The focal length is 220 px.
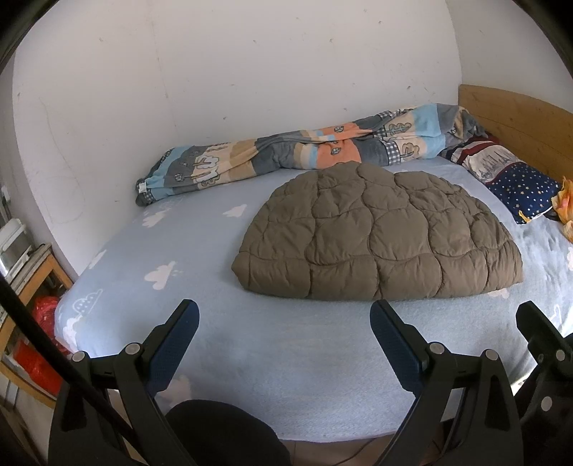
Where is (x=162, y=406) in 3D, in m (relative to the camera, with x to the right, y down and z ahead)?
(-0.184, 0.249, 0.223)

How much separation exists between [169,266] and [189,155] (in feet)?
2.47

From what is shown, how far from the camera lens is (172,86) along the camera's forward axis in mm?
1050

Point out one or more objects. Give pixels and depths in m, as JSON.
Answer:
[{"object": "bed", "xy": [304, 366], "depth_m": 0.265}]

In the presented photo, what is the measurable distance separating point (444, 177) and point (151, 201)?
129.9cm

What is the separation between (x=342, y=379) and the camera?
23.9 centimetres

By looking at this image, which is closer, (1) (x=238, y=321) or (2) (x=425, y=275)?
(2) (x=425, y=275)

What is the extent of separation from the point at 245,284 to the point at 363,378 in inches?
9.51

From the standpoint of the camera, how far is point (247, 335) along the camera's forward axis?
320mm

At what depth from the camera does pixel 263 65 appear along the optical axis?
0.98 metres

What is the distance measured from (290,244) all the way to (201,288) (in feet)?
0.70

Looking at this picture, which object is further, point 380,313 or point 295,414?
point 295,414

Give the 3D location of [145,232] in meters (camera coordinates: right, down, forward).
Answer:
(-0.522, -0.033, 0.709)

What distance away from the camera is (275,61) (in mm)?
962

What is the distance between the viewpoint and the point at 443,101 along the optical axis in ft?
3.08

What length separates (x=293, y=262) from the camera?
33.5cm

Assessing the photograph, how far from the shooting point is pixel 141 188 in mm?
895

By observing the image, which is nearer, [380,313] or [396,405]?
[380,313]
